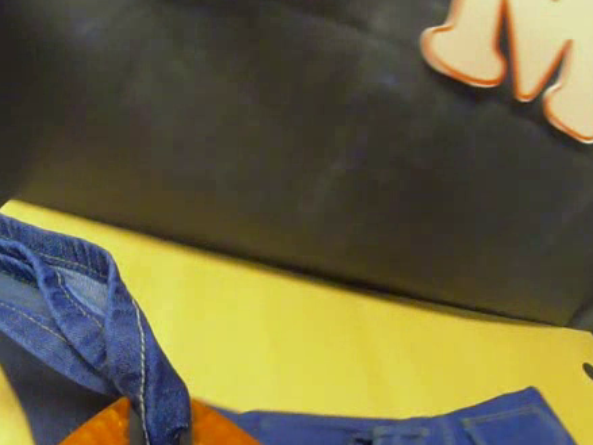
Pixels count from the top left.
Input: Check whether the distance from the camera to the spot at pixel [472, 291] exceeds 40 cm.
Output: Yes
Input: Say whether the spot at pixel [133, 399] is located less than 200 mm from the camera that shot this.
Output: Yes
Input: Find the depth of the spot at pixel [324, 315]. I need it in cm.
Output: 48.5 cm
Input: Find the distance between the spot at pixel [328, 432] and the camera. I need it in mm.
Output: 321 mm
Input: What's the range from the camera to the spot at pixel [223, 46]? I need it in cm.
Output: 34.9 cm
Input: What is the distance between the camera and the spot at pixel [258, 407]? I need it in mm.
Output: 332 mm
